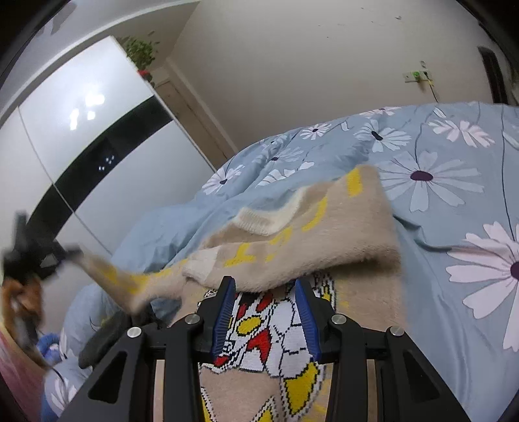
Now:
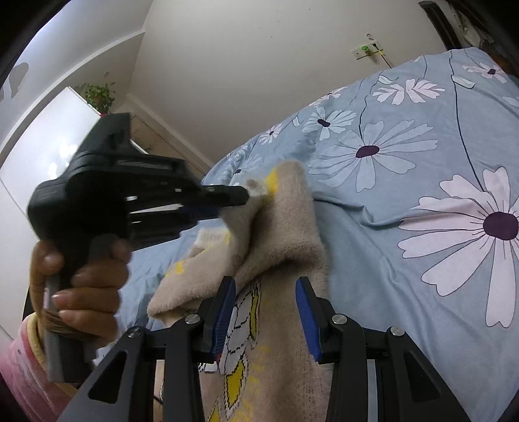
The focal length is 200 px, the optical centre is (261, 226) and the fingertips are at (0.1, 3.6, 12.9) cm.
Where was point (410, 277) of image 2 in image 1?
[454, 298]
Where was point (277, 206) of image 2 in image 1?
[361, 205]
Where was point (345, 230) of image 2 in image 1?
[407, 244]
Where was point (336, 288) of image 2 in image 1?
[407, 296]
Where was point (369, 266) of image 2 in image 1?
[425, 282]
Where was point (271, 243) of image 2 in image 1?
[350, 241]
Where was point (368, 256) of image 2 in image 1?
[425, 273]
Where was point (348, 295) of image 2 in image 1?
[415, 304]
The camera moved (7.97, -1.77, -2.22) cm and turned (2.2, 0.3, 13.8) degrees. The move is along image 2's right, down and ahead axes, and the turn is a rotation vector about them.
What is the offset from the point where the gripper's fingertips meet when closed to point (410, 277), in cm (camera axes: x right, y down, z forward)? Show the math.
Same point in image 1: (454, 298)
Lens distortion: too large to triangulate
Depth by eye ≈ 15.0 cm
Right of the camera ≈ 14.6 cm
Down from the camera ≈ 5.0 cm
From the fingertips = (right, down, depth) − fingertips = (14.6, 5.0, 15.0) − (0.1, 3.6, 12.9) = (14.5, 1.4, 2.1) cm
Is that point where the fingertips would close? no
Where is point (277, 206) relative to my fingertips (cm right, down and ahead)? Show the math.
Same point in image 1: (361, 205)
Lens distortion: too large to triangulate
Depth by eye ≈ 20.7 cm
Right of the camera = (x − centre x) × depth / focal length = (277 − 261) × 20.7 / 200 = 1.7 cm
Down from the camera = (y − centre y) × depth / focal length = (206 − 226) × 20.7 / 200 = -2.1 cm
From the fingertips = (right, down, depth) − fingertips = (1.7, -2.1, 20.7) − (0.1, 3.6, 12.9) = (1.6, -5.7, 7.8) cm
Is that point where the fingertips would close? no
